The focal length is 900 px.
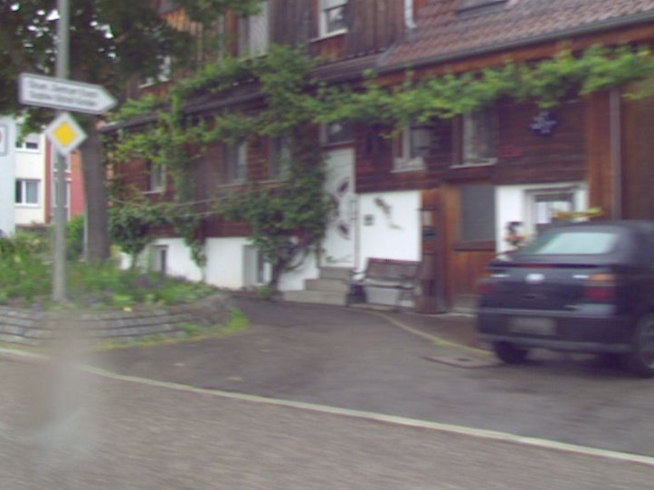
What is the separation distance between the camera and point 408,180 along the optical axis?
48.1 feet

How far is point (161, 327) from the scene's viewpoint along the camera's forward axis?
10802 mm

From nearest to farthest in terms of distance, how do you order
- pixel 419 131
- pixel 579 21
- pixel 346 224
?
pixel 579 21, pixel 419 131, pixel 346 224

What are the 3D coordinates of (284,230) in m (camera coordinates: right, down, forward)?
(-0.81, -0.26, 17.24)

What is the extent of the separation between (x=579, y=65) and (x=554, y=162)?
4.91 feet

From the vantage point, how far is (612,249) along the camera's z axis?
765 cm

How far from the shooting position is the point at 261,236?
17025 millimetres

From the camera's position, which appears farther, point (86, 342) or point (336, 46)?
point (336, 46)

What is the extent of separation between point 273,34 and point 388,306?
6.00 meters

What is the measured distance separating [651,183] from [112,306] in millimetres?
7073

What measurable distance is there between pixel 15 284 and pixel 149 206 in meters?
7.18

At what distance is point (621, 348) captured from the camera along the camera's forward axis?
7.55 meters

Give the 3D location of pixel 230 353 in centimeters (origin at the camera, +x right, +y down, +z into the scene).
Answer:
(-104, 113, 974)

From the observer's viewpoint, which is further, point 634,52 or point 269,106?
point 269,106

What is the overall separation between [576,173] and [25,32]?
27.8 ft

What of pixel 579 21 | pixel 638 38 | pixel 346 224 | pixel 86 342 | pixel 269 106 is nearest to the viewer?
pixel 86 342

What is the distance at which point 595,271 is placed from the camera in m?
7.72

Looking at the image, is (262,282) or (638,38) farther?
(262,282)

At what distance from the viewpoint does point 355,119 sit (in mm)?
14955

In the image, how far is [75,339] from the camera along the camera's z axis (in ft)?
33.3

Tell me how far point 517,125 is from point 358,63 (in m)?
3.49

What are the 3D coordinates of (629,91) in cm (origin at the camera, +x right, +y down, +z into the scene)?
(404, -200, 1195)

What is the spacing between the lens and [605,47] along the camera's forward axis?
11.6m
